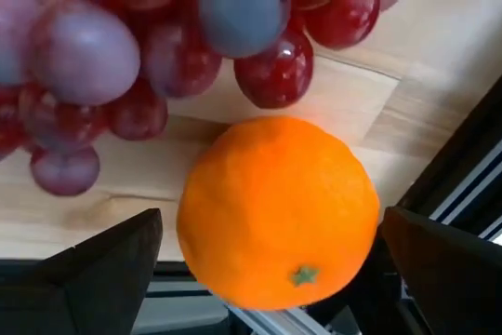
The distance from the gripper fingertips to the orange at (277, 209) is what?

About 1.6 centimetres

